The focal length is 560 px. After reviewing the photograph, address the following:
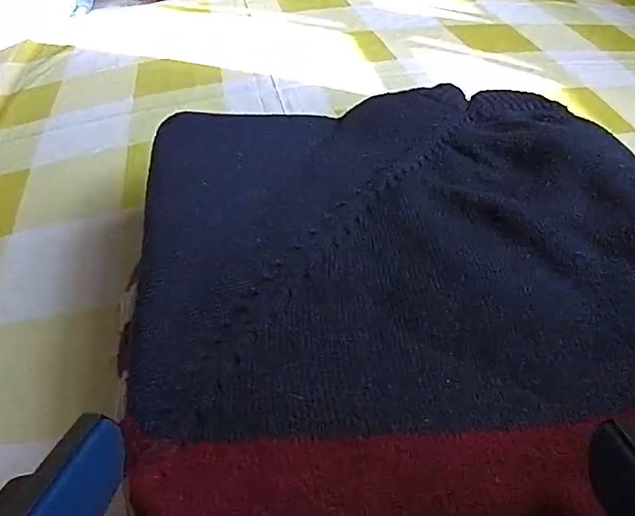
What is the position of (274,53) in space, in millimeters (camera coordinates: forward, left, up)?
(354, 30, 136)

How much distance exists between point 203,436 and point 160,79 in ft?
0.913

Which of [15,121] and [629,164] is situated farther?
[15,121]

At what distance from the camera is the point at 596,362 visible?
13.1cm

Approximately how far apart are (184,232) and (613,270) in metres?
0.132

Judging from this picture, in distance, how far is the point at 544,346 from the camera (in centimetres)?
13.7

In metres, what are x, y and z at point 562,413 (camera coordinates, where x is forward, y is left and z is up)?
(0.122, -0.059, -0.038)

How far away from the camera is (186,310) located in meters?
0.146

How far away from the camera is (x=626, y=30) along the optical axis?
40.5 cm

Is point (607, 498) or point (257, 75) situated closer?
point (607, 498)

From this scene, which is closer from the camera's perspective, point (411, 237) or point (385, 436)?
point (385, 436)

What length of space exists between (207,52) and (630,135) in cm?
27.9

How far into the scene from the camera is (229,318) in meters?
0.144

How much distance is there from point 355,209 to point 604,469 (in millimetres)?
112

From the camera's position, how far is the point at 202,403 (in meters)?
0.124

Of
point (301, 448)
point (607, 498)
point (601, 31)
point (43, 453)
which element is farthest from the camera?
point (601, 31)

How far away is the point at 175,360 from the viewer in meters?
0.132

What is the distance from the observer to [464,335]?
14.1cm

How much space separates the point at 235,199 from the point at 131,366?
7.3cm

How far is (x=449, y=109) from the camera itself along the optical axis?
21.9cm

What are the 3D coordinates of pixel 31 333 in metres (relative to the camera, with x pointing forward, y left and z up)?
(0.193, 0.110, -0.029)

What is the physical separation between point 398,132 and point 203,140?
0.248ft

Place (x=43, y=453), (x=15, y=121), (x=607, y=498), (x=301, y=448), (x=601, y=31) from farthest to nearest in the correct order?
(x=601, y=31), (x=15, y=121), (x=43, y=453), (x=301, y=448), (x=607, y=498)
